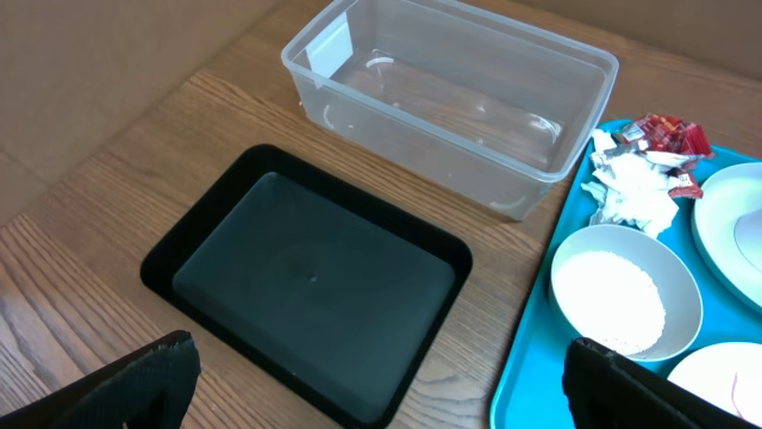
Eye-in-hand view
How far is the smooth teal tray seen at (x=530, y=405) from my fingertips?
around 11.5 inches
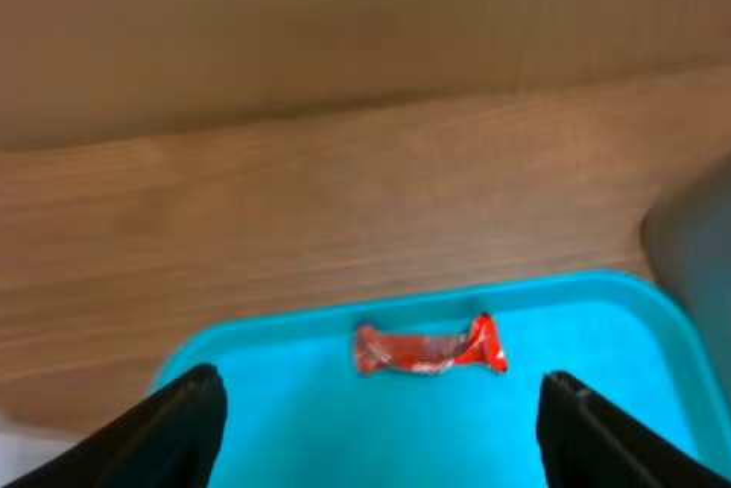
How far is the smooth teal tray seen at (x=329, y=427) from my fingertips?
around 8.2 inches
